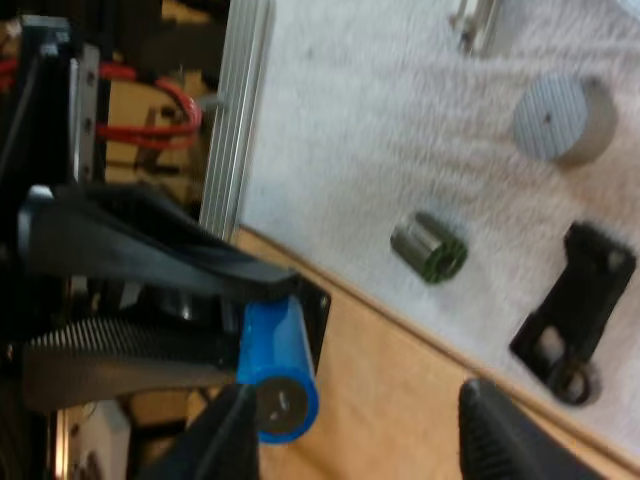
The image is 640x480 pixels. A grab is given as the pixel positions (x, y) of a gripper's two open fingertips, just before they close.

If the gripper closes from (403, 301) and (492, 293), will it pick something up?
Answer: No

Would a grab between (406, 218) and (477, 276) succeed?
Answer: Yes

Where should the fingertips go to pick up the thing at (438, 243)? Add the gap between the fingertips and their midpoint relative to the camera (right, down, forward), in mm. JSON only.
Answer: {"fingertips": [[434, 199], [444, 296]], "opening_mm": 71, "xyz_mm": [81, -2, 440]}

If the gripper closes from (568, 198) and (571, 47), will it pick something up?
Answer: Yes

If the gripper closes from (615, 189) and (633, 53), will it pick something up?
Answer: No

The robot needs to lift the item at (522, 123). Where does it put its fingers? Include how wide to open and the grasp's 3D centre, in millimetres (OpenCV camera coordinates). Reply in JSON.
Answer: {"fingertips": [[550, 180], [590, 60]], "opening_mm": 70, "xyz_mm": [142, -75, 359]}

